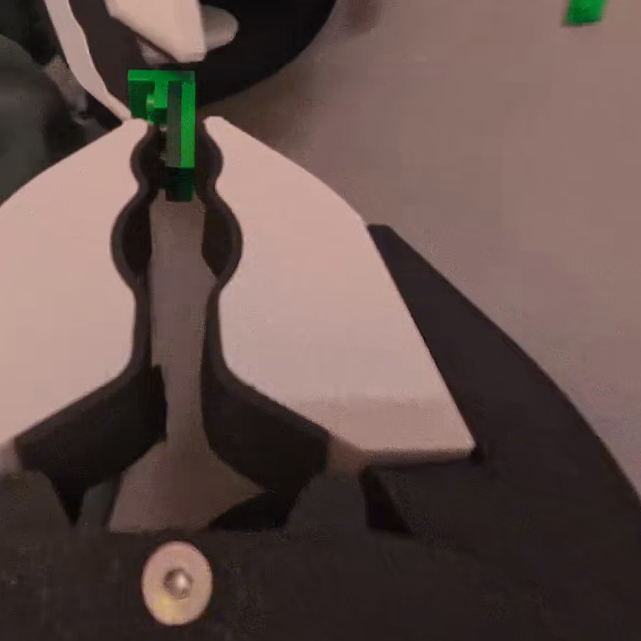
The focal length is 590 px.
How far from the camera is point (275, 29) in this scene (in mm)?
234

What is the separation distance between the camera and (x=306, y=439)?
2.83 inches

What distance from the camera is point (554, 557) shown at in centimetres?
6.9

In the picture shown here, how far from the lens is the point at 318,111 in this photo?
0.756 feet

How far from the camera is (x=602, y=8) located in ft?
0.571

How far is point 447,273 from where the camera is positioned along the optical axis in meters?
0.189

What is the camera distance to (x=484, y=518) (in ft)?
0.230

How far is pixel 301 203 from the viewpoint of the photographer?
0.328 ft
